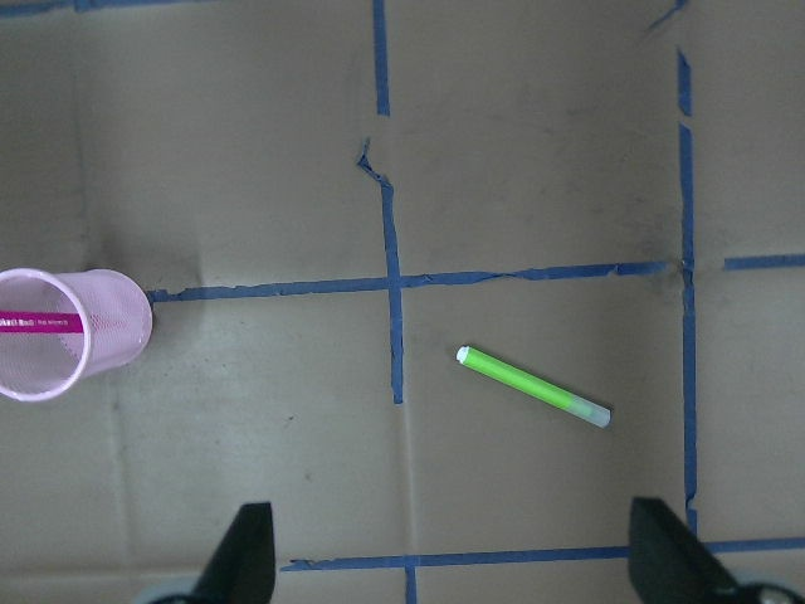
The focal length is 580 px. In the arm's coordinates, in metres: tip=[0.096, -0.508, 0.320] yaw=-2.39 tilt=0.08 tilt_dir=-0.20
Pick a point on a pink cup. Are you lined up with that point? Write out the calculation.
Pink cup: pixel (45, 357)
Where the gripper would land: (439, 360)
Error right in the image ≈ -0.308 m
Error up in the image ≈ 0.012 m
Image right, in the arm's axes = (cos(yaw), sin(yaw)) = (cos(-2.39), sin(-2.39)) = (-0.731, -0.683)
Image up, in the arm's axes = (-sin(yaw), cos(yaw)) = (0.683, -0.731)
Move = error right · image right + error up · image up = -0.308 · (-0.731, -0.683) + 0.012 · (0.683, -0.731) = (0.233, 0.202) m
Target = tip + move = (0.096, -0.508) + (0.233, 0.202) = (0.329, -0.306) m
Distance to move = √(0.233² + 0.202²) = 0.308 m
Lined up (within 0.02 m)? 0.308 ≥ 0.02, so no
